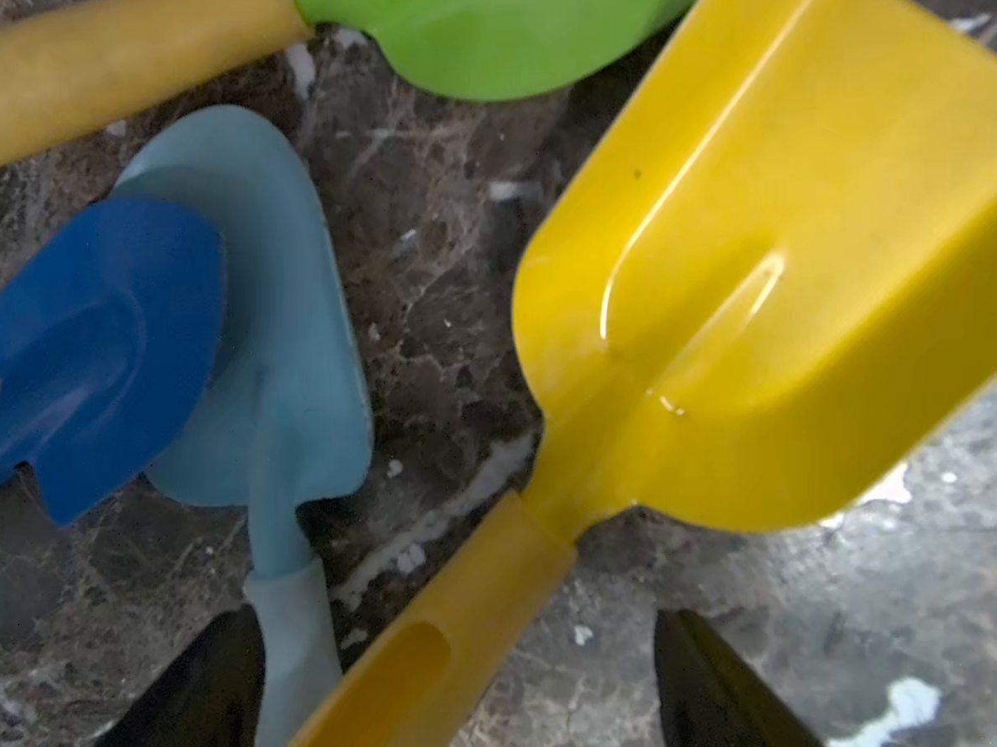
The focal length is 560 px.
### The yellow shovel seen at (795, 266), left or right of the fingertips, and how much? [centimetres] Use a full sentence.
To be in line with the yellow shovel seen at (795, 266), the fingertips should slide 6.1 cm right.

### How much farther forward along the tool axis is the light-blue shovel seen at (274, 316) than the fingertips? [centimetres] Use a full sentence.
Depth-wise, along the approach, the light-blue shovel seen at (274, 316) lies in front of the fingers by 4.6 cm.

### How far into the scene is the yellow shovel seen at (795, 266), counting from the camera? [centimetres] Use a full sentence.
In camera coordinates, the yellow shovel seen at (795, 266) has a depth of 10.0 cm.

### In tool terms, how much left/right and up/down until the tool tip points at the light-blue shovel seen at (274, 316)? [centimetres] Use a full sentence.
You point straight at the light-blue shovel seen at (274, 316) after moving 3.9 cm left and 3.3 cm up.

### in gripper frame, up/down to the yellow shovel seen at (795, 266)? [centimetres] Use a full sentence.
In the eye-in-hand camera, the up/down gap between the gripper's aim and the yellow shovel seen at (795, 266) is 5.0 cm up.

